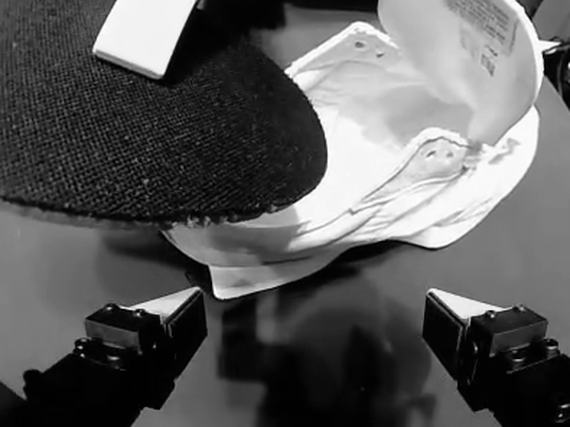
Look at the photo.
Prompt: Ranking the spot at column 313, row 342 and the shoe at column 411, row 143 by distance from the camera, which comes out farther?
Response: The spot at column 313, row 342.

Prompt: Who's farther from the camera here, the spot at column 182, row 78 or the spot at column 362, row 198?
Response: The spot at column 362, row 198.

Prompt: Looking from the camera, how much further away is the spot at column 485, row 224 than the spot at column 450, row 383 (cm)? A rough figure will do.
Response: About 4 cm.

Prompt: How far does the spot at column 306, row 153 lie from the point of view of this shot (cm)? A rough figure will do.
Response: About 10 cm.

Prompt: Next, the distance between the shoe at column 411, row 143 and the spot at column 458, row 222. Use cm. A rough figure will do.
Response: About 11 cm.

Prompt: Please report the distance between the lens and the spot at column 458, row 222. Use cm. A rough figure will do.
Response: About 19 cm.

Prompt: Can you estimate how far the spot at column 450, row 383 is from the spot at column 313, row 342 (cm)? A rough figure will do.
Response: About 10 cm.

